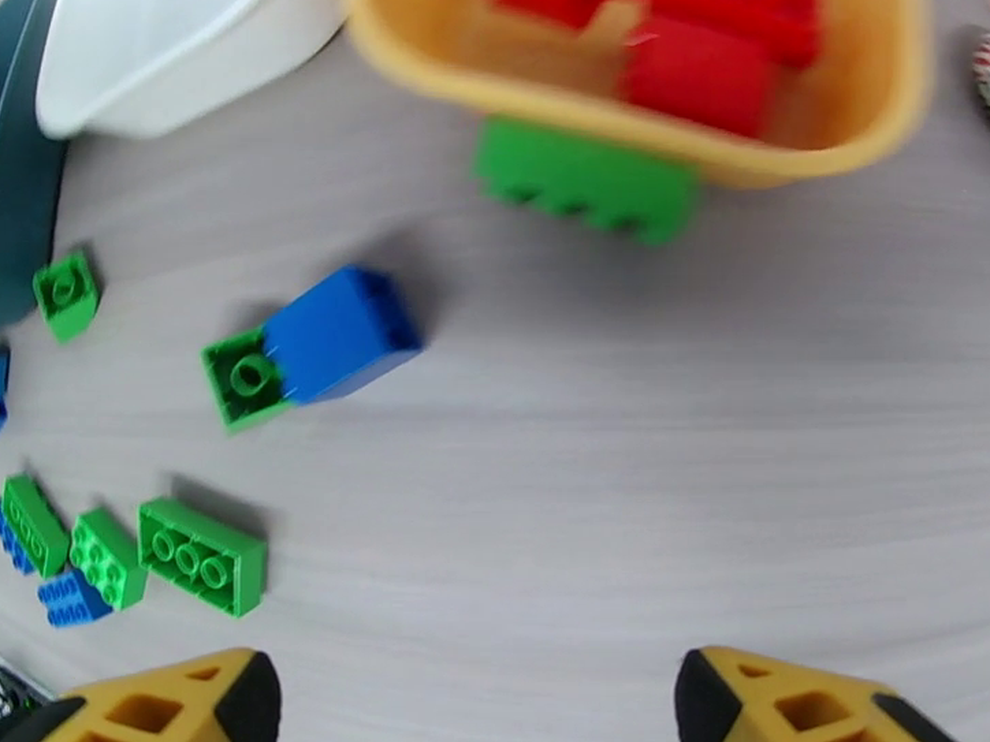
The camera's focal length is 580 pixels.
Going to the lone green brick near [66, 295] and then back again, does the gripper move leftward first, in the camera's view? yes
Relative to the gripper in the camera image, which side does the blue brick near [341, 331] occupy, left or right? left
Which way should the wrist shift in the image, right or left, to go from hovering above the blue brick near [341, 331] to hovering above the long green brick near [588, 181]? right
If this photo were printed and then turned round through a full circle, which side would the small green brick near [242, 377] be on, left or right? left
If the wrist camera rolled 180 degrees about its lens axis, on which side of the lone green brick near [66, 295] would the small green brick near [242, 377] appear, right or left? left
